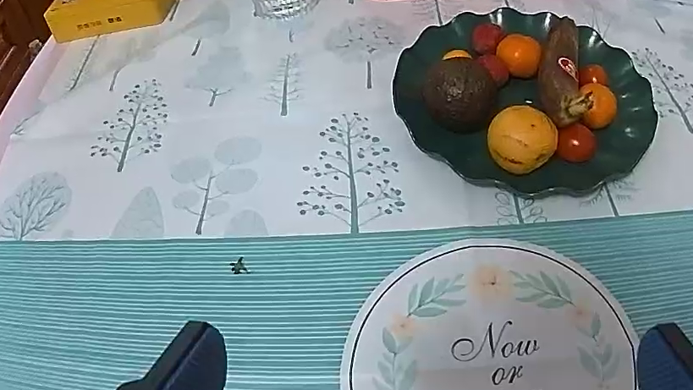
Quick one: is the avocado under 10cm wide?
Yes
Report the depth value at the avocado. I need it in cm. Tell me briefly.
About 41.0cm from the camera.
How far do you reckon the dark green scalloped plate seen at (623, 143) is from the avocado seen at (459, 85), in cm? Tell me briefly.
Around 15.2cm, point to point.
